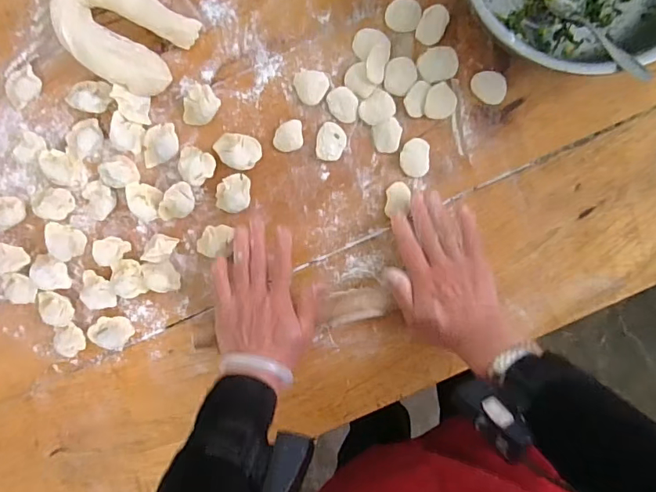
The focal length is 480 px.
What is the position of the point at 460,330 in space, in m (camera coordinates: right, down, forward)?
(0.131, 0.083, 0.474)

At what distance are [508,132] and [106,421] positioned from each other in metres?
0.55

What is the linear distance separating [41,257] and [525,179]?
53.6 centimetres

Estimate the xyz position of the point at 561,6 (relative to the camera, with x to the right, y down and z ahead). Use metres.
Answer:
(0.231, -0.236, 0.475)

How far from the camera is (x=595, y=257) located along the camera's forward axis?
52.6 centimetres

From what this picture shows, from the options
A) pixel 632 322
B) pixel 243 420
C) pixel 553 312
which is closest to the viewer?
pixel 243 420

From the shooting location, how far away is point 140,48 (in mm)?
501

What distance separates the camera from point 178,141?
52.0 centimetres

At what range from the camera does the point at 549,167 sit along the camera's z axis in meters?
0.52

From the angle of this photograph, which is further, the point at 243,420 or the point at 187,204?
the point at 187,204

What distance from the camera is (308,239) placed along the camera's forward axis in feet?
1.75

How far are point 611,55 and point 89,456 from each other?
0.68 metres

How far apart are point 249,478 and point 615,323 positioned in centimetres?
110.2

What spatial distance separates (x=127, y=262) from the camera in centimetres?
53.7

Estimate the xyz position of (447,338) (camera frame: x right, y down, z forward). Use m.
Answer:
(0.119, 0.092, 0.480)

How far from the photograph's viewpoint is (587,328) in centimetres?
121.0

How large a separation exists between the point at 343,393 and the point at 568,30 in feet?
1.50

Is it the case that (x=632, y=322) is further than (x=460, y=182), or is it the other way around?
(x=632, y=322)

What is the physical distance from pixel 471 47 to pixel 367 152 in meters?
0.15

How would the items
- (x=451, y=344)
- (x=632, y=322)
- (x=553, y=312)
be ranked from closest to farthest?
(x=451, y=344) < (x=553, y=312) < (x=632, y=322)

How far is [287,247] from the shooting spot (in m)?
0.49

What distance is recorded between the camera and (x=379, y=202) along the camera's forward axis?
0.53 metres
